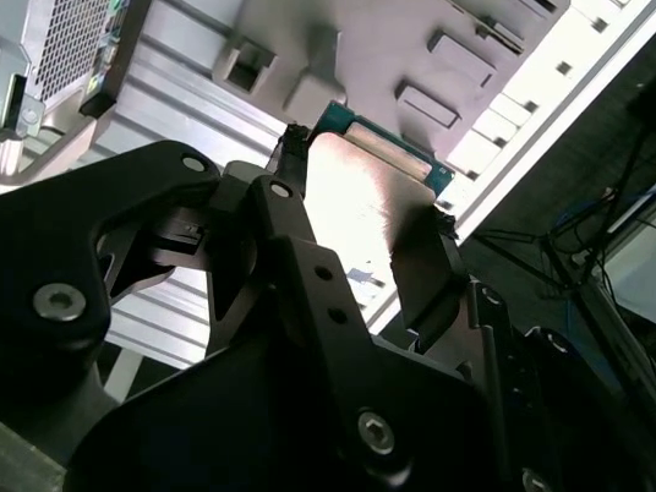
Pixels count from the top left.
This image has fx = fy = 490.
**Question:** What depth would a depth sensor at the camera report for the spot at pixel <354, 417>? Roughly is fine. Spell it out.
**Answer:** Six centimetres

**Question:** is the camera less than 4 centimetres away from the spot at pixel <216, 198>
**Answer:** No

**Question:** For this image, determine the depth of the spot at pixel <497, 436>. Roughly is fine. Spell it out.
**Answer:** Eight centimetres

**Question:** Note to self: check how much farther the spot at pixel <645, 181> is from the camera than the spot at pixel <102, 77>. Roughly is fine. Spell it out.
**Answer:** Ninety-four centimetres

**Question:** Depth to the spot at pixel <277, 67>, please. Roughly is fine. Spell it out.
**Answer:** Forty centimetres

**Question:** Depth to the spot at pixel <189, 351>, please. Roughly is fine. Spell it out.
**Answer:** Sixty-two centimetres

